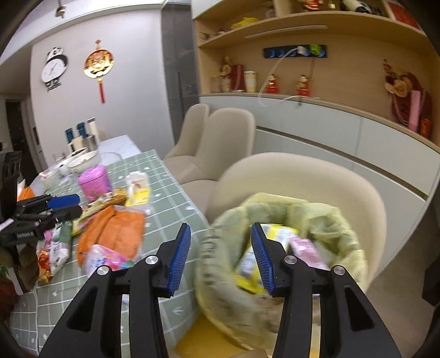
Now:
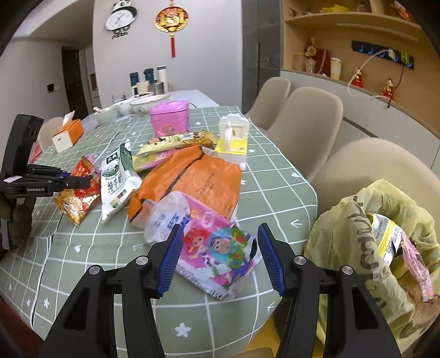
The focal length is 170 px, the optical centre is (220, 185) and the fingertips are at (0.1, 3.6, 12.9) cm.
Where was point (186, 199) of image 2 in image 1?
[101, 248]
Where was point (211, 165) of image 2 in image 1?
[121, 218]
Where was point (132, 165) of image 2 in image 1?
[72, 229]
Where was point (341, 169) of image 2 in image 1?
[221, 193]
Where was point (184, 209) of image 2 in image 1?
[102, 255]
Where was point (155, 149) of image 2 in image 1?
[86, 215]
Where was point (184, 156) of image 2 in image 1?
[103, 216]
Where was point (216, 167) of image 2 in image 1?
[124, 219]
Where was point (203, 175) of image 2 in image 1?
[116, 227]
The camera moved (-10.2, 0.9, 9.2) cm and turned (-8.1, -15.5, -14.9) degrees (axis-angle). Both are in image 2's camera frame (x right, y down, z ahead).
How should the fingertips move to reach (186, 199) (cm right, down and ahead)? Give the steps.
Match in image 1: (101, 248)
Lens distortion: too large to triangulate
Depth by eye ≈ 15.9 cm
Right of the camera = (x − centre x) × depth ÷ focal length = (186 − 220) × 15.9 ÷ 170 = -3.2 cm
Down from the camera = (y − centre y) × depth ÷ focal length = (199 − 185) × 15.9 ÷ 170 = 1.3 cm
Offset = (right, down, depth) − fingertips = (-3.2, 1.3, 15.9) − (0.1, 3.6, 12.9) = (-3.3, -2.3, 3.0) cm
Between the fingers? no
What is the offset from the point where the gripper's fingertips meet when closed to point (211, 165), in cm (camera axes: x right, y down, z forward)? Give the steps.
Match in image 1: (121, 218)
Lens distortion: too large to triangulate
Depth by eye ≈ 24.4 cm
Right of the camera = (x − centre x) × depth ÷ focal length = (211 − 220) × 24.4 ÷ 170 = -1.3 cm
Down from the camera = (y − centre y) × depth ÷ focal length = (165 − 185) × 24.4 ÷ 170 = -2.9 cm
Offset = (right, down, depth) − fingertips = (-1.3, -2.9, 24.4) − (0.1, 3.6, 12.9) = (-1.4, -6.5, 11.5) cm
Between the fingers? no
